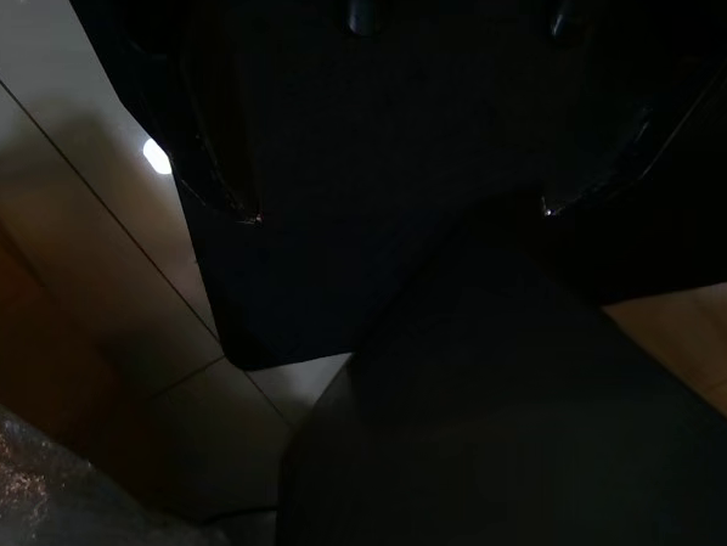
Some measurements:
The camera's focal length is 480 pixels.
depth difference (the spot at pixel (327,389) farther than the spot at pixel (82,454))	376mm
depth difference (the spot at pixel (210,449) farther than the spot at pixel (192,243))	137mm
depth difference (the spot at pixel (182,416) farther than the spot at pixel (106,530))	394mm
the spot at pixel (298,297) depth	807mm
est. distance the spot at pixel (298,297) to the spot at pixel (327,389)	186mm
